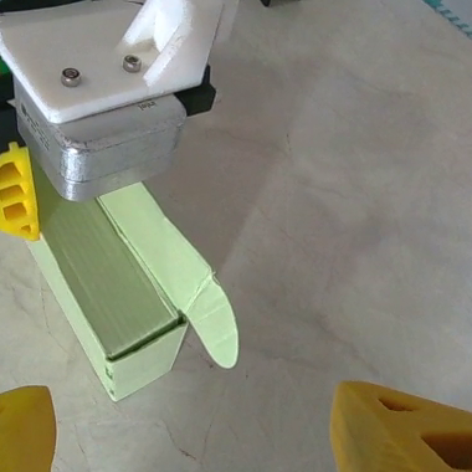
**Question:** In this photo, is the gripper on the left or the right side of the box at pixel (106,288)? Format: JSON
**Answer:** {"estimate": "right"}

**Question:** After the gripper moves 8 centimetres in its pointing direction, are the fingertips short of the point level with the box at pixel (106,288)? Format: JSON
**Answer:** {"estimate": true}

